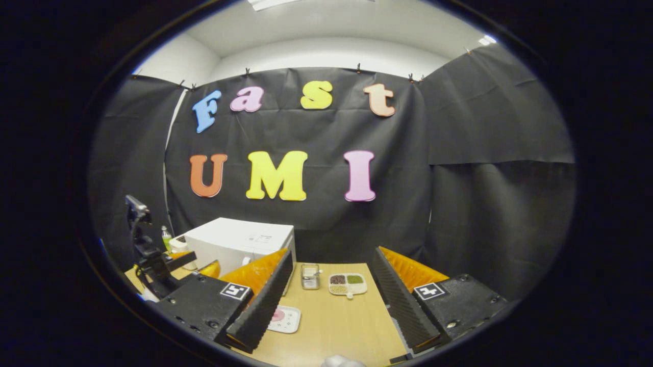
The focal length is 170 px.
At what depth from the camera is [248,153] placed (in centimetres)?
88.0

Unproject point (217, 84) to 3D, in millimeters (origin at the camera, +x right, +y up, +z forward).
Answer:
(-878, 926, 805)

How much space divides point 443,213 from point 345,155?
0.697m

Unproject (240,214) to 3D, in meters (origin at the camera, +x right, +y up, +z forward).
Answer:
(-0.537, -0.187, 0.883)

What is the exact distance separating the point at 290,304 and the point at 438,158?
1.106 m

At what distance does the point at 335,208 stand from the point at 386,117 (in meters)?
0.716

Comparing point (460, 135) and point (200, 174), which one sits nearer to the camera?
point (460, 135)

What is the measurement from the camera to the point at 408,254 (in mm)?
912

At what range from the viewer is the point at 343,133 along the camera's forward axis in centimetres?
90.2

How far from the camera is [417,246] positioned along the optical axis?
90.7cm

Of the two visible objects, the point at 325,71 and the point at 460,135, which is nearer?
the point at 460,135

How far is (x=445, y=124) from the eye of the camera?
699 millimetres

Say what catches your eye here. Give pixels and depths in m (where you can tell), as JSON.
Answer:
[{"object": "wooden table", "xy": [342, 321]}, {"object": "microwave", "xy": [240, 242], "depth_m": 0.504}, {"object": "small wire rack", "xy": [310, 276]}]

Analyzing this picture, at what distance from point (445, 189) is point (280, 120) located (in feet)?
3.565

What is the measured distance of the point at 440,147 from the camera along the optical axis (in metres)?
0.777

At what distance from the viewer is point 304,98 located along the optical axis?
0.891 meters

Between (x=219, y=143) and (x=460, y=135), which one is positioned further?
(x=219, y=143)

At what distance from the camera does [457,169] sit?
0.664 metres
